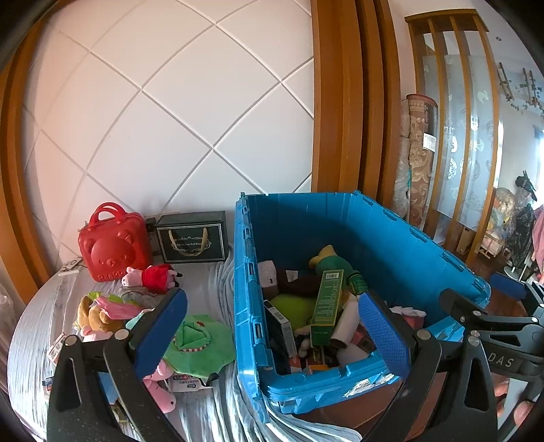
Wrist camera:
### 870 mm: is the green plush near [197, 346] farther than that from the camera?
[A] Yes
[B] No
[B]

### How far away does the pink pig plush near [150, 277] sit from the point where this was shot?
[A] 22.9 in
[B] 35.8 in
[A]

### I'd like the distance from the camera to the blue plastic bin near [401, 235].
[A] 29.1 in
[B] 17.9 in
[B]

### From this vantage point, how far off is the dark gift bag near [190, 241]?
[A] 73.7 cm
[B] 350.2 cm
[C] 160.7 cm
[A]

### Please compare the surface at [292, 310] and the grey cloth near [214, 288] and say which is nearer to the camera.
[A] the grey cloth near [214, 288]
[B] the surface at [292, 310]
[B]

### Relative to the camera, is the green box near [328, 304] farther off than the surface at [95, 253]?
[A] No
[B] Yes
[A]

